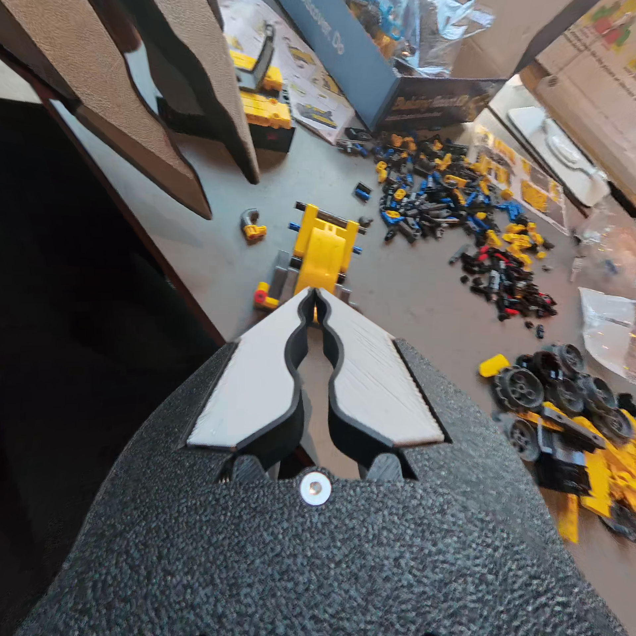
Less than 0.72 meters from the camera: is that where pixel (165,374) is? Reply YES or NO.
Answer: YES
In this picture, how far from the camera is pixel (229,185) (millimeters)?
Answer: Its depth is about 213 millimeters.
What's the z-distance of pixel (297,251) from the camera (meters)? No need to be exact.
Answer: Its depth is about 0.18 meters.
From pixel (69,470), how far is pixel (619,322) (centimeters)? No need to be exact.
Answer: It's about 53 centimeters.
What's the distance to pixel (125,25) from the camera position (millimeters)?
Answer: It's roughly 136 millimeters from the lens.
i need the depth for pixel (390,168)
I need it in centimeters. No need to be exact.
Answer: Maybe 29 centimeters.
